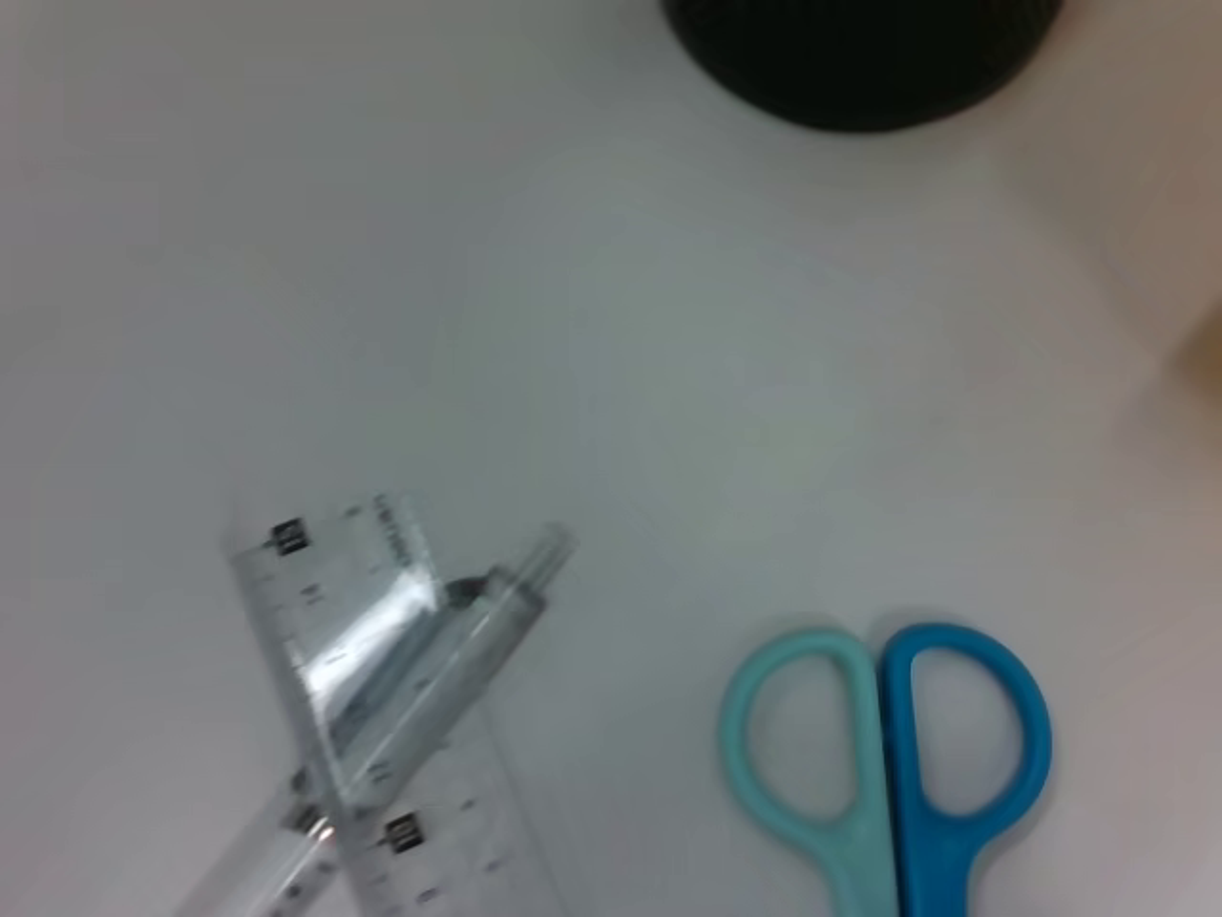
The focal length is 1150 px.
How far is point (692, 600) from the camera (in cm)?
19.7
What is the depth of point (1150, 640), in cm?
19.5
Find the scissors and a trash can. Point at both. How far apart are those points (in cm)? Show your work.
Scissors: pixel (913, 877), depth ~ 18.2 cm
Trash can: pixel (833, 65), depth ~ 20.4 cm
Difference in the image plane ~ 13.4 cm
Depth difference = 20.4 - 18.2 = 2.2 cm
Distance = sqrt(difference in the image plane**2 + depth difference**2) = sqrt(13.4**2 + 2.2**2) = 13.6 cm
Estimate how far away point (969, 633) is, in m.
0.193
